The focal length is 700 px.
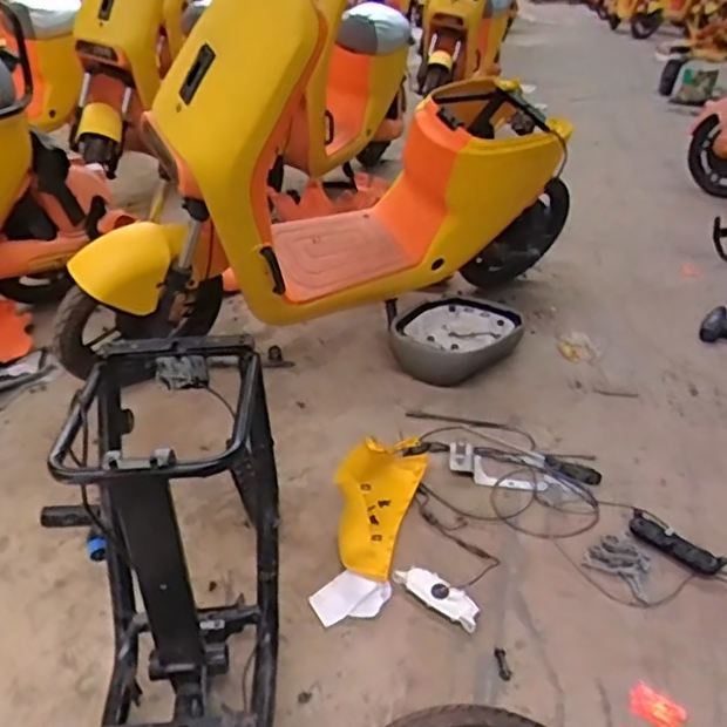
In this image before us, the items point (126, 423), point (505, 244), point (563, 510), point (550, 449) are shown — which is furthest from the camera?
point (505, 244)

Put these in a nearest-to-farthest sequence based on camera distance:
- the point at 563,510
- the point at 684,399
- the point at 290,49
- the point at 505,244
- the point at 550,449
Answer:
1. the point at 290,49
2. the point at 563,510
3. the point at 550,449
4. the point at 684,399
5. the point at 505,244

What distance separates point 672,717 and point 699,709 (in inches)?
3.04

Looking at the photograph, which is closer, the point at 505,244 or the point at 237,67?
the point at 237,67

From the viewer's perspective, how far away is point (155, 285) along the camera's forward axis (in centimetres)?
139.3

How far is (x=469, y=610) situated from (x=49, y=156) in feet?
4.55

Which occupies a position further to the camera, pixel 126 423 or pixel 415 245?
pixel 415 245

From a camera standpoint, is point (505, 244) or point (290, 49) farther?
point (505, 244)

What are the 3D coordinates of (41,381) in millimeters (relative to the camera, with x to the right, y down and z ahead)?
(-744, 42, 1617)

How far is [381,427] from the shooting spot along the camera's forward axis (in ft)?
5.01

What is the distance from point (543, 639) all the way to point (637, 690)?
0.14m

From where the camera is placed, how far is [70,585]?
1128mm

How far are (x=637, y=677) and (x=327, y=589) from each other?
48.7 centimetres

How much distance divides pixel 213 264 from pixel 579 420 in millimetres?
892

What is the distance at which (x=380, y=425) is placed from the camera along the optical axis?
5.035ft

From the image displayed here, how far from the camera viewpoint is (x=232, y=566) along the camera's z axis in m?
1.17

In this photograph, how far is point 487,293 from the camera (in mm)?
2173

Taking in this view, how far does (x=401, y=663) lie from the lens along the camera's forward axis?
1.01 m

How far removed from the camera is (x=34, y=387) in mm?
1598

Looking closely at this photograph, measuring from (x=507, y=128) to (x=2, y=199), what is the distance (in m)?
1.23

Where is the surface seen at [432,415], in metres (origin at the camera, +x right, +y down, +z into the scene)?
(0.154, 0.117, 1.574)

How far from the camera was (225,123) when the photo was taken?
3.841 feet

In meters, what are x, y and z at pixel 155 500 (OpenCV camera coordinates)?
(-0.234, 0.153, 0.786)
